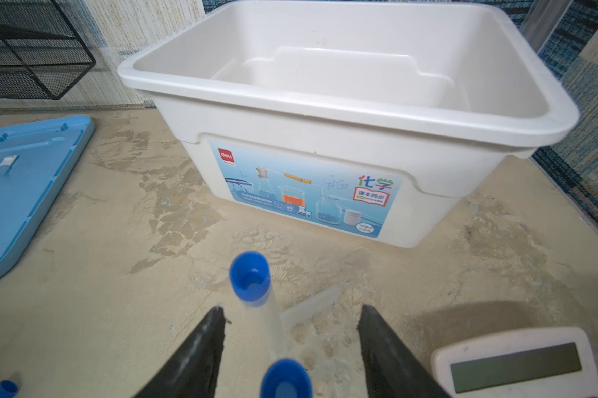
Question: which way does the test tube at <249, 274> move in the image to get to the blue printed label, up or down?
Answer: up

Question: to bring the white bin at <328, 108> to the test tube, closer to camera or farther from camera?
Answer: closer

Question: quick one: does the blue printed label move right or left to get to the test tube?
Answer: left

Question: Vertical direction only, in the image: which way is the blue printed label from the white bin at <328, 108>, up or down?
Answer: down

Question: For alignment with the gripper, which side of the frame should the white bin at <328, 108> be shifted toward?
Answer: left

